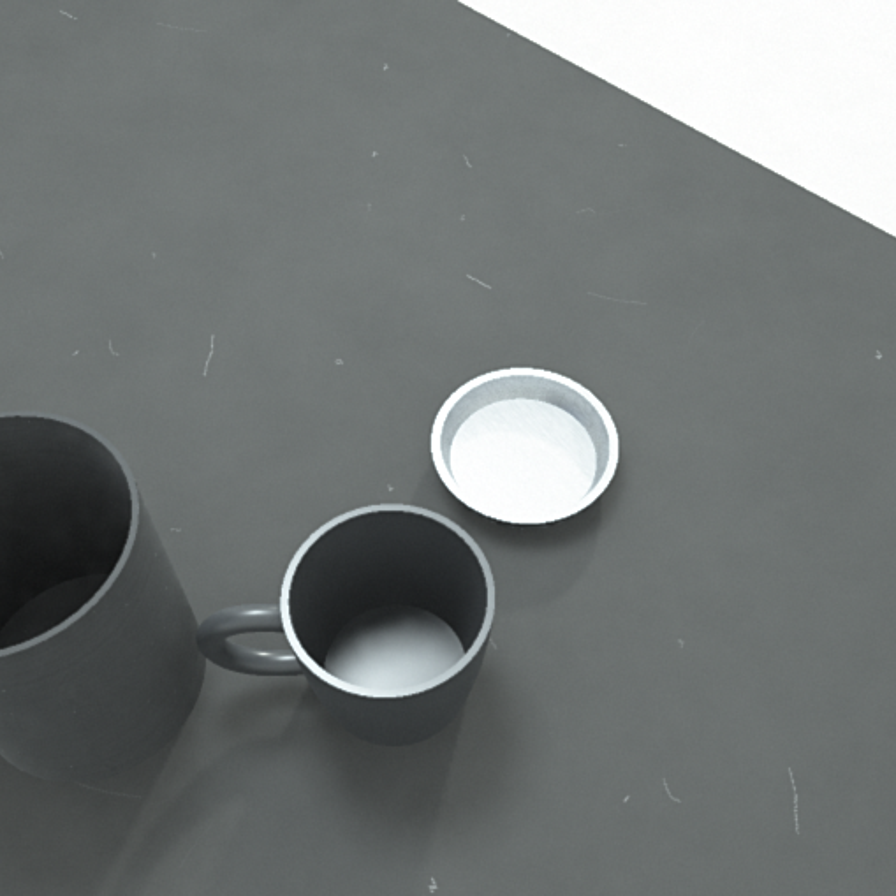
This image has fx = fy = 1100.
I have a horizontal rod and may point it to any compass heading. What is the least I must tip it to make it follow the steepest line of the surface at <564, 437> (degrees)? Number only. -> 0
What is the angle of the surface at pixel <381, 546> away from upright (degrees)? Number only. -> 5
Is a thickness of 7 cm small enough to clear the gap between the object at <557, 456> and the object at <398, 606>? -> No.
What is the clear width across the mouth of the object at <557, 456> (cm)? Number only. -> 7
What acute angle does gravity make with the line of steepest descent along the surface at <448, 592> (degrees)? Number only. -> 7
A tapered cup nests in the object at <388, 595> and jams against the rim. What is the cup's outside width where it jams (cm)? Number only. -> 7
